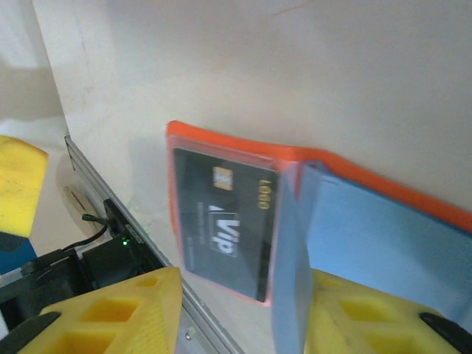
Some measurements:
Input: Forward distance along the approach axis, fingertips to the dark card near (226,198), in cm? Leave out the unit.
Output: 4.9
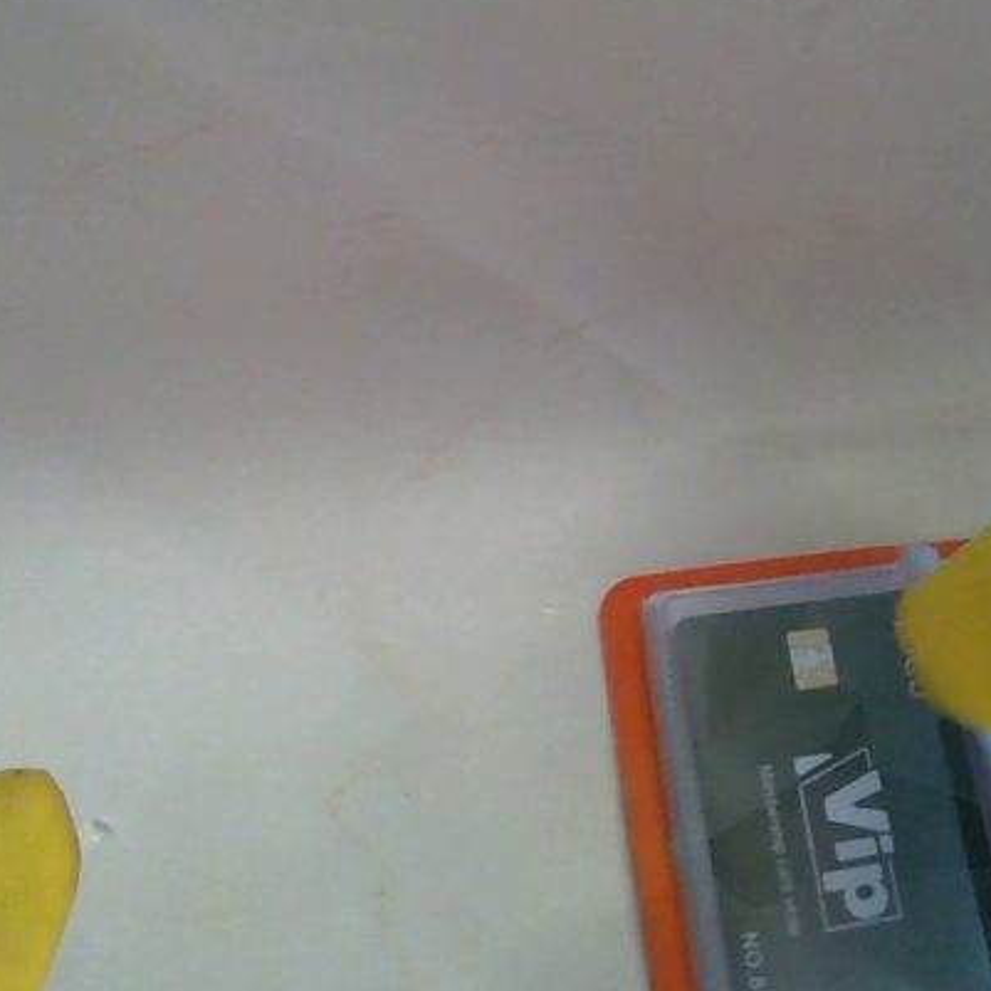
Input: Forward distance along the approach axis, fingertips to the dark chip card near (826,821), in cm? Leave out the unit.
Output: 6.7
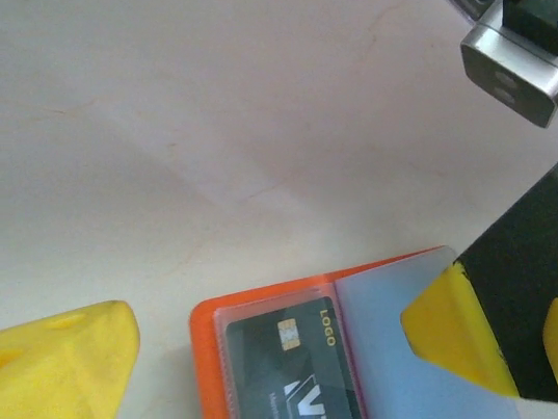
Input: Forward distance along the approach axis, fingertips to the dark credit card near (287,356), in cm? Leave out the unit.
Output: 4.1
